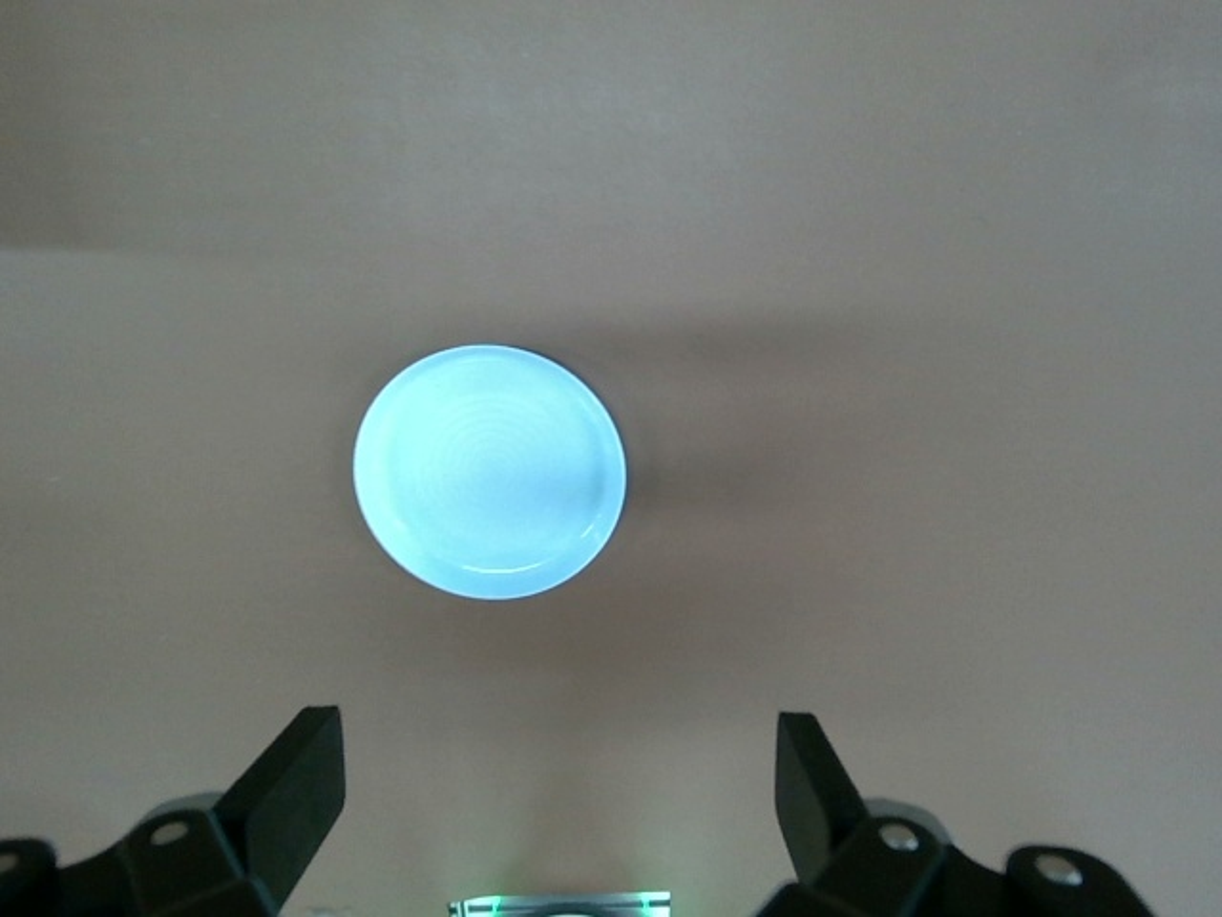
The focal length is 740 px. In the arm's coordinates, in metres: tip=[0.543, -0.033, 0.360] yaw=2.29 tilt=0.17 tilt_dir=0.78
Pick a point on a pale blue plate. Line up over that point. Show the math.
Pale blue plate: pixel (489, 472)
Spot straight below the gripper: (587, 401)
Gap right in the image ≈ -0.070 m
Gap up in the image ≈ -0.050 m
Image right, in the arm's axes = (cos(yaw), sin(yaw)) = (cos(2.29), sin(2.29)) = (-0.659, 0.752)
Image up, in the arm's axes = (-sin(yaw), cos(yaw)) = (-0.752, -0.659)
Move = gap right × image right + gap up × image up = -0.070 × (-0.659, 0.752) + (-0.050) × (-0.752, -0.659) = (0.084, -0.020) m
New position = tip + move = (0.543, -0.033) + (0.084, -0.020) = (0.627, -0.053) m
Distance to move = √(0.084² + (-0.020)²) = 0.086 m
Lined up before the move (within 0.02 m)? 0.086 ≥ 0.02, so no
